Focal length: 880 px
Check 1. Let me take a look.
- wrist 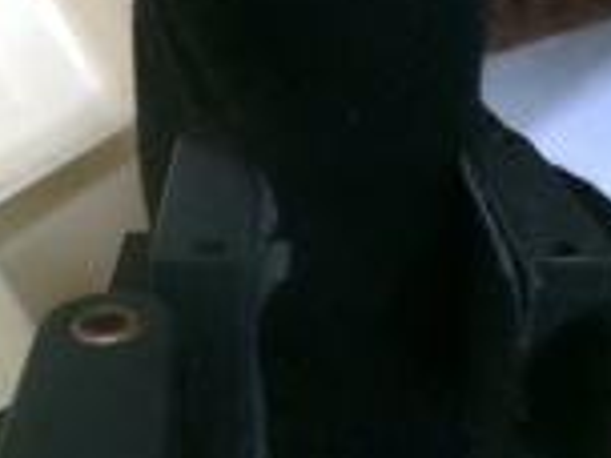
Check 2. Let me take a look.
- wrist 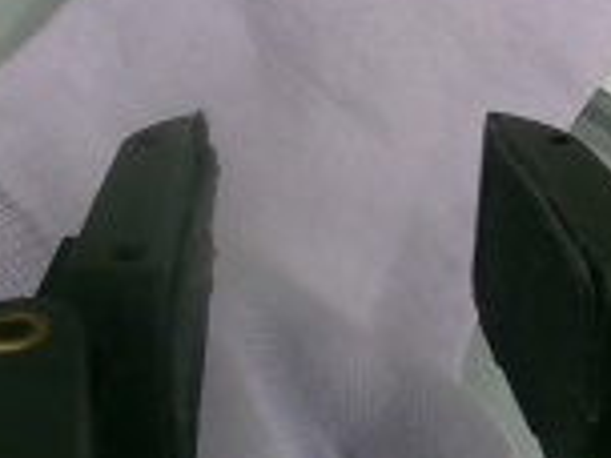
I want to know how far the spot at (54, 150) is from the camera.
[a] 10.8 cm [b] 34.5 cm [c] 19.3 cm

[a] 10.8 cm

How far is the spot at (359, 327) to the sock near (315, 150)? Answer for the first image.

1.9 cm

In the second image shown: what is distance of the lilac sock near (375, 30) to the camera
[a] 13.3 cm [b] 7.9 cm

[a] 13.3 cm

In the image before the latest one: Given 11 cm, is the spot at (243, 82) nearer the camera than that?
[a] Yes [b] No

[a] Yes

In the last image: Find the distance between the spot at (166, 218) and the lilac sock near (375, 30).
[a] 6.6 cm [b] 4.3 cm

[a] 6.6 cm

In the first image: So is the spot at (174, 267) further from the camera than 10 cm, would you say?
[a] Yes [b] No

[b] No

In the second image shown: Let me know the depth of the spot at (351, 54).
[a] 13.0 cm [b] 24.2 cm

[a] 13.0 cm

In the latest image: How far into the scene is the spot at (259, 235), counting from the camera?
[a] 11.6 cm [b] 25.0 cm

[a] 11.6 cm

